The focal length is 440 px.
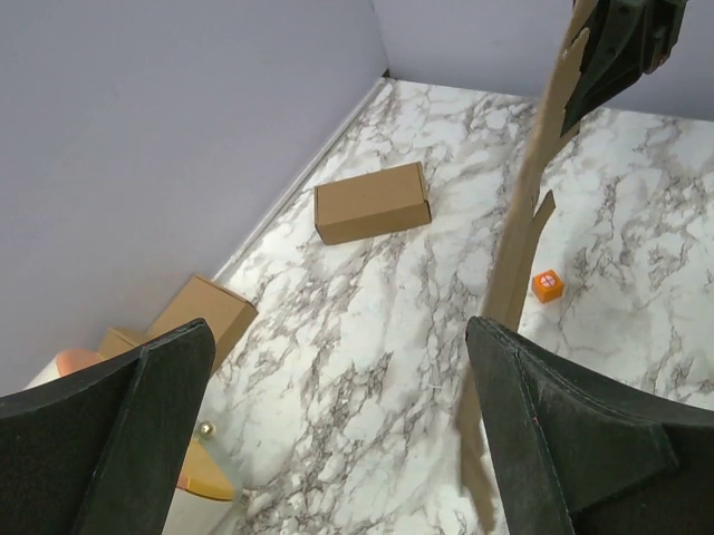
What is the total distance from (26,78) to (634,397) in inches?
24.35

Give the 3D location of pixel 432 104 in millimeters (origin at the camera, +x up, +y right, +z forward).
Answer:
(339, 142, 873)

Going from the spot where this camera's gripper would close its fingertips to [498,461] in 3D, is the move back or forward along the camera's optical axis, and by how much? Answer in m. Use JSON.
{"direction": "back", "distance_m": 0.028}

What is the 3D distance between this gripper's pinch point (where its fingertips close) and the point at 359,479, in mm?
435

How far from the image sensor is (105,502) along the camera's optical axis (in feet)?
0.281

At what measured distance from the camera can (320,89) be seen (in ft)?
2.756

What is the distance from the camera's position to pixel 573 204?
65.5 centimetres

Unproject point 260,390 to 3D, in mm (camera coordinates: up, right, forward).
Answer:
(-167, -143, 620)

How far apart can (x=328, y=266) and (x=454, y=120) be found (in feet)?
1.248

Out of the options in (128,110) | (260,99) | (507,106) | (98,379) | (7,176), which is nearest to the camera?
(98,379)

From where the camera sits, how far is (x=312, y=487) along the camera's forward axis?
20.80 inches

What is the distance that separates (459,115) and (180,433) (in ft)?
2.710

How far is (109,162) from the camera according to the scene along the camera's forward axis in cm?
57.0

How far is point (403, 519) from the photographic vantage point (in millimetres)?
484

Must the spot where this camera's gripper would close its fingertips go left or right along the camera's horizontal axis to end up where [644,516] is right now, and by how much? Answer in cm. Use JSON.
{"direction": "right", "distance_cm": 4.9}

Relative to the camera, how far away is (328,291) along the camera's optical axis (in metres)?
0.685

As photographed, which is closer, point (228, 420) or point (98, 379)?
point (98, 379)

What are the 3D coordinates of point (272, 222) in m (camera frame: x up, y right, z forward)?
(0.094, -0.163, 0.806)

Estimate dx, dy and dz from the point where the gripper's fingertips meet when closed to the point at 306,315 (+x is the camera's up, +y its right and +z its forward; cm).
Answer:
(-4.7, -7.7, 52.2)

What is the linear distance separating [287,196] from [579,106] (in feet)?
1.860

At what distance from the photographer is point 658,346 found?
51.4 cm

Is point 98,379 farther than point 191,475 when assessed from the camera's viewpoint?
No

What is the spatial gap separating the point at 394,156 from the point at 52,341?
0.615 meters

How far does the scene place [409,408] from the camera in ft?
1.808

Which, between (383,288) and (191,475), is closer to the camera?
(191,475)

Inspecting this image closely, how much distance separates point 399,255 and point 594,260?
10.80 inches

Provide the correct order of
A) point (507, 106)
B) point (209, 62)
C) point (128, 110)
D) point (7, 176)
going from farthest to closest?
point (507, 106) → point (209, 62) → point (128, 110) → point (7, 176)
